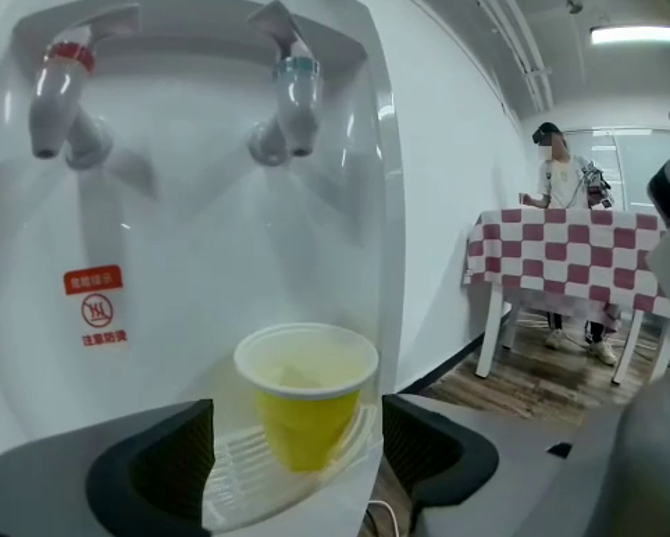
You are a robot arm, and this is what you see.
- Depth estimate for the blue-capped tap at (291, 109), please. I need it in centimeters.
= 7.9
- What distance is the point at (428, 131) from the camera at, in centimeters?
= 66.4
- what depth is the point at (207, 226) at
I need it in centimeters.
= 9.8
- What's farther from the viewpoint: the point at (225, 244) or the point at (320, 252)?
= point at (320, 252)
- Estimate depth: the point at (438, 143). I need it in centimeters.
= 70.1
